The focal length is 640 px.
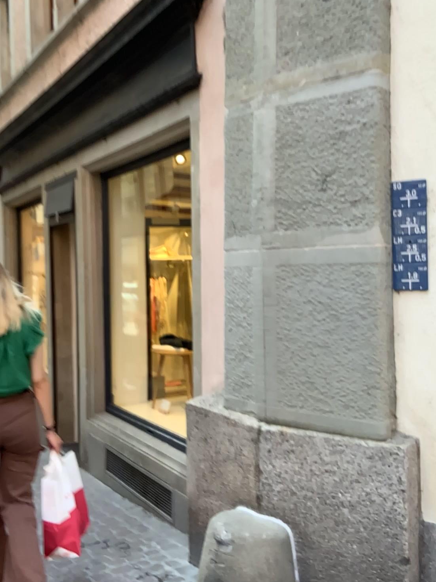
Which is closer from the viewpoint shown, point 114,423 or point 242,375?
point 242,375

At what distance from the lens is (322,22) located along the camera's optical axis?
2678 millimetres

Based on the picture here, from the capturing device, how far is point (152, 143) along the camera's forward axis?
4254mm

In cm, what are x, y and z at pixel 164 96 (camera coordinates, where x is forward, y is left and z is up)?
(395, 33, 122)

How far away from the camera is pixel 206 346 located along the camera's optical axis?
3430 mm

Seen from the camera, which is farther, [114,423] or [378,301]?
[114,423]

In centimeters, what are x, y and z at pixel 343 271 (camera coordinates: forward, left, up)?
(264, -52, 8)

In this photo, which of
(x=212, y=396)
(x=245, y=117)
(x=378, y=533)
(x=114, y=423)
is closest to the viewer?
(x=378, y=533)

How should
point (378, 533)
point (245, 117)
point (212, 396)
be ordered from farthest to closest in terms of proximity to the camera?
point (212, 396) → point (245, 117) → point (378, 533)

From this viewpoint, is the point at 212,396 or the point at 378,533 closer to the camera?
the point at 378,533

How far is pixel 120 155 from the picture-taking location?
182 inches

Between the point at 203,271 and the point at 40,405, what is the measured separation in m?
1.07

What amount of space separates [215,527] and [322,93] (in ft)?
6.18

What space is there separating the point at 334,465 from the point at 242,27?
2043mm

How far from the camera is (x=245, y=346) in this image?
305cm

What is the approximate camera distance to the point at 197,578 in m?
2.83

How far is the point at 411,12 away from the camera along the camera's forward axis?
256cm

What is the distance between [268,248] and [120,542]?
1.93m

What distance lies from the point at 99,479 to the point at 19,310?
2.43m

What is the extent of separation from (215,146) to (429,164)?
3.66 ft

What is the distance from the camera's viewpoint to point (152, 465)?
426 centimetres

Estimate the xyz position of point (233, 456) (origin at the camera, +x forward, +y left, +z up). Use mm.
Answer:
(3024, -71, -768)

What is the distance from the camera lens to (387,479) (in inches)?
101
